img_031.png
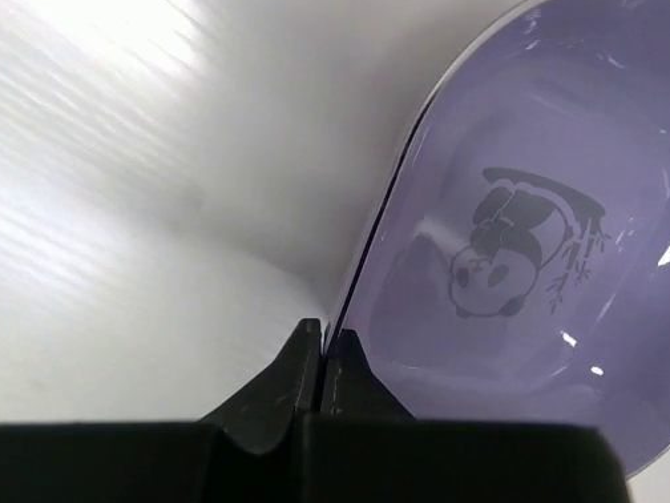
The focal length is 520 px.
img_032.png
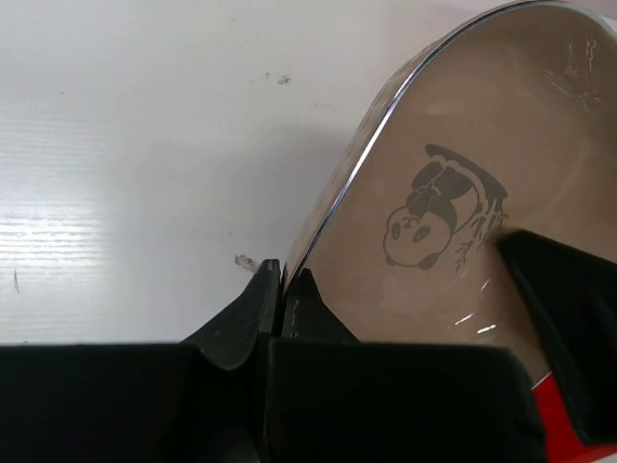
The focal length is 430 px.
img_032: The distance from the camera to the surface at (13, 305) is 29.9 cm.
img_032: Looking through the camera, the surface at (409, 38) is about 43.0 cm away.
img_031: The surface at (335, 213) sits 15.8 cm from the camera.
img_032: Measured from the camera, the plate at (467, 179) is 17.1 cm away.
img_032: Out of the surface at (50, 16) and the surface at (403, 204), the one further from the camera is the surface at (50, 16).
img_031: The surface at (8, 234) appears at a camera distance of 14.7 cm.
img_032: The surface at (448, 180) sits 16.9 cm from the camera.
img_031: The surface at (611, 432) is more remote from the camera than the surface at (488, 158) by 2.7 cm.
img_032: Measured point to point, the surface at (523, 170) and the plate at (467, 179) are 2.8 cm apart.
